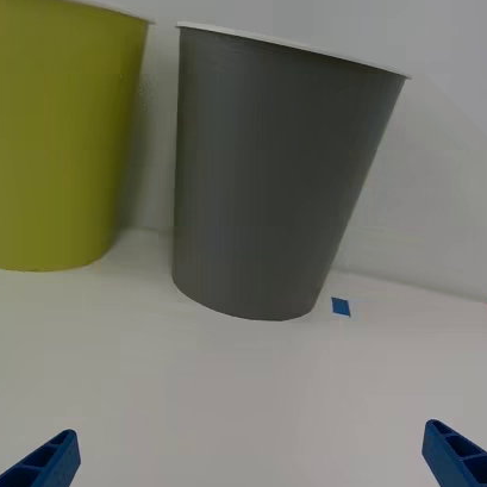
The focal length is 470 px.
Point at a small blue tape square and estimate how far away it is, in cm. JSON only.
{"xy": [339, 306], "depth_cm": 50.4}
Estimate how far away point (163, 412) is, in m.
0.304
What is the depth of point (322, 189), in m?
0.384
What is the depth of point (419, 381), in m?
0.403
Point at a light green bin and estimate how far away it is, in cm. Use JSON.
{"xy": [50, 107], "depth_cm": 36.6}
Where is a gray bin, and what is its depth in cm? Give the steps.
Position in the image: (270, 166)
Endpoints: (224, 312), (293, 47)
Size in the image = √((293 - 224)² + (312 - 47)²) = 274 px
True size ≈ 22.5 cm
Distance = focal length · true size / size in the image = 470 · 22.5 / 274 = 38.6 cm
